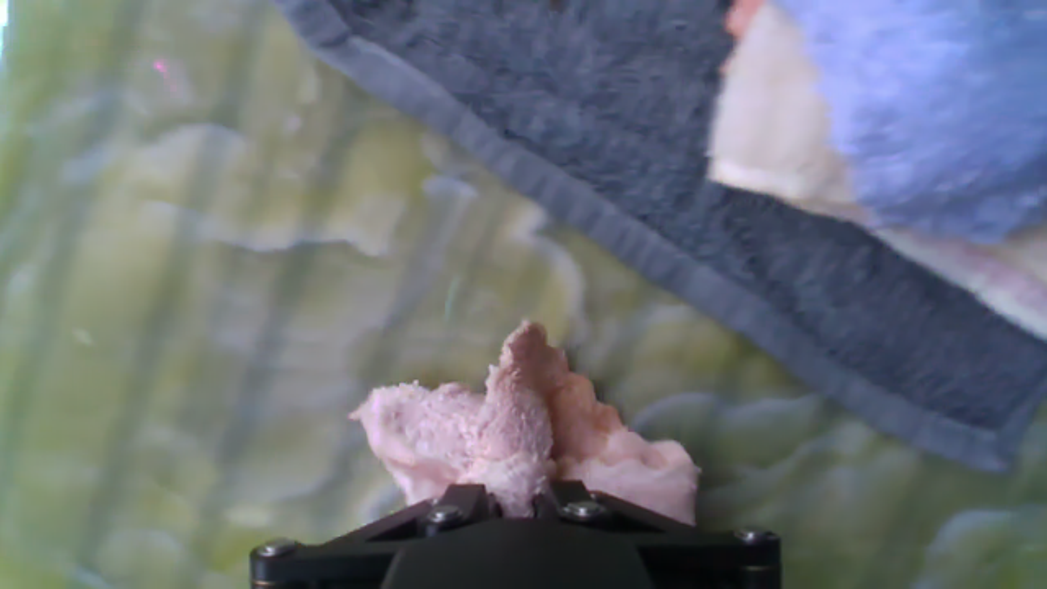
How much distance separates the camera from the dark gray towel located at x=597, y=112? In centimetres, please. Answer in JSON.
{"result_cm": 25}
